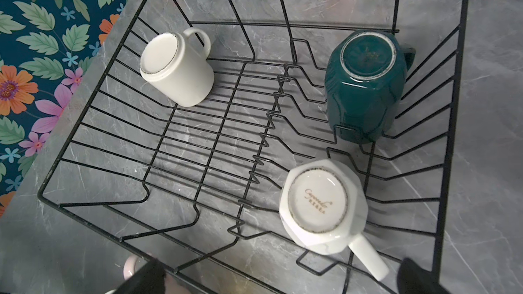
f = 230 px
### Is it correct to say that the dark green mug seen at (370, 61) sits farther from the camera than the white mug seen at (175, 67)?
no

### Between the white mug seen at (175, 67) and the dark green mug seen at (370, 61), which would min() with key set to pixel x return, the white mug seen at (175, 67) or the dark green mug seen at (370, 61)?
the white mug

### Sweeping sideways from the photo's centre, which direction gets you to the white mug seen at (175, 67) before you hit the edge, left or right?
left

